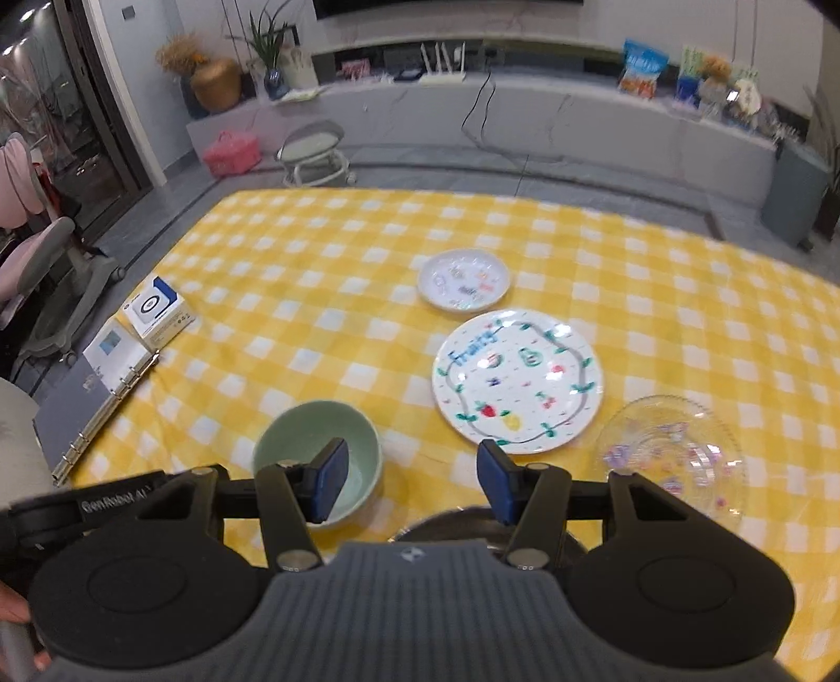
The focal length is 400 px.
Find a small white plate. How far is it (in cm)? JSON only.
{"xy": [465, 280], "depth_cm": 39.7}
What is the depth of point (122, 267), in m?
1.29
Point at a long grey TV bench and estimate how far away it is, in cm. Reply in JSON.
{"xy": [525, 120], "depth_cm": 127.8}
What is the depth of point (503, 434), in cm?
28.5
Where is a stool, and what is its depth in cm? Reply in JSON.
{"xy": [315, 151], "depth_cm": 127.5}
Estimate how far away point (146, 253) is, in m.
1.39
